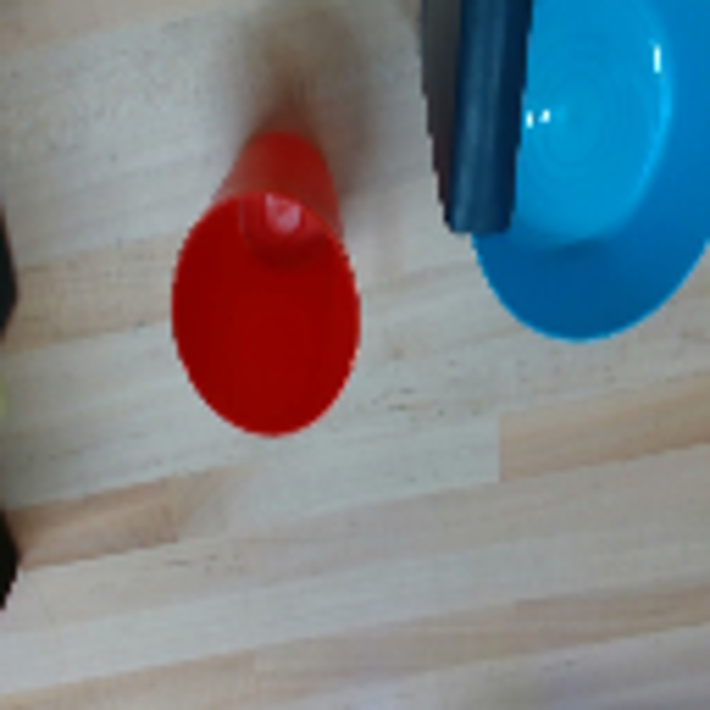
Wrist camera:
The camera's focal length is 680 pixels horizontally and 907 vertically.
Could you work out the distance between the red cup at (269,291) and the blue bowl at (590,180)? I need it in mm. Roughly 170 mm in a straight line.
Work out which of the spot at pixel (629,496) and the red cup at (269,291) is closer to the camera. The red cup at (269,291).
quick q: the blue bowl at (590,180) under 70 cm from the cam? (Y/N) Y.
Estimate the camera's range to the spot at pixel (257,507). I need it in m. Maybe 0.409 m.
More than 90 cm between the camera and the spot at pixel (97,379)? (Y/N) N.
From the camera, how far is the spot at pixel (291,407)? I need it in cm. About 27.9 cm from the camera.
